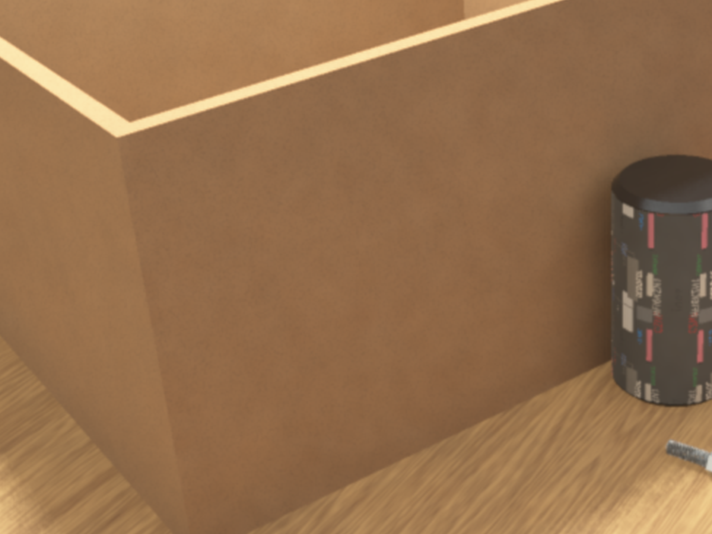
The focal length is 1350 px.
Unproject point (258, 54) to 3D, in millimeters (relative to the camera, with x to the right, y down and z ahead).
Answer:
(-65, -143, 910)

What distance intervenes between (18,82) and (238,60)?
10.99 inches

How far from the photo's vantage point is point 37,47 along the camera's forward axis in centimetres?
82.2

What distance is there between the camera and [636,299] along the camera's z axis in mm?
701

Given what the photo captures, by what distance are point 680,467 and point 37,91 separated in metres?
0.363

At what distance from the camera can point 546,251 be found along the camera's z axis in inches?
27.95

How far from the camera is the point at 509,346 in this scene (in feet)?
2.365

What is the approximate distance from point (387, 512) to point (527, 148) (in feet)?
0.636

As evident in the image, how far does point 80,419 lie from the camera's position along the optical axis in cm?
75.2

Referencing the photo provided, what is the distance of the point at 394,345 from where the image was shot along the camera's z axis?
674 mm

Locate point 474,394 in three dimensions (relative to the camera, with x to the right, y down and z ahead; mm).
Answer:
(63, 68, 719)

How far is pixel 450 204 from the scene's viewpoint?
0.661 metres

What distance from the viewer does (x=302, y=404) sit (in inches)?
25.78

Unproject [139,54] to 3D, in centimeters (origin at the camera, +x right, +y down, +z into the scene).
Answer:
(-13.8, -13.5, 86.1)

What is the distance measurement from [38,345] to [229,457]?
0.622 ft

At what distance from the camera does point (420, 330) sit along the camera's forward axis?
68.0 centimetres
